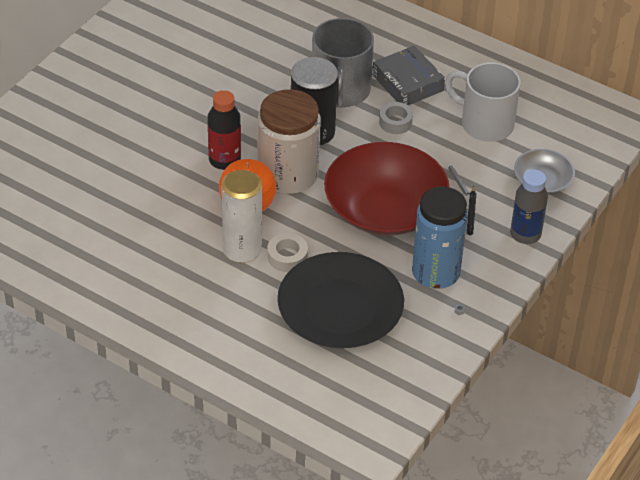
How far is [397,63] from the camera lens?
2.70m

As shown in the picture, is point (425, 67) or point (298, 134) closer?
point (298, 134)

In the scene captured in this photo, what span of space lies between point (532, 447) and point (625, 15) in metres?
0.88

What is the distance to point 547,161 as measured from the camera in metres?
2.59

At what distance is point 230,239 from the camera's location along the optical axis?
2.42 meters

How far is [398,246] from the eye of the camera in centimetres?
248.4

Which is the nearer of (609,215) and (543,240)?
(543,240)

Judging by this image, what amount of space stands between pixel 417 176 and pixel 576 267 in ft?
2.46

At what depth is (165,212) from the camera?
2.52m

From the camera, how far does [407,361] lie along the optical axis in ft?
7.70

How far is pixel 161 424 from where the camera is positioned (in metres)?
3.29

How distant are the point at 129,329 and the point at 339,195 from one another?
364 mm

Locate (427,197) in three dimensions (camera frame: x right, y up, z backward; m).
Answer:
(0.140, 0.056, -2.354)

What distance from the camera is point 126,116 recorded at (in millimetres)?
2646

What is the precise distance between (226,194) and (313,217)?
19.2cm

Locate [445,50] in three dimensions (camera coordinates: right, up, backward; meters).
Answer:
(0.192, 0.290, -2.762)

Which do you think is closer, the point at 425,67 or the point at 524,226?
the point at 524,226

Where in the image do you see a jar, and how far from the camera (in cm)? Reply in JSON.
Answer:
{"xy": [439, 237], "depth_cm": 235.1}
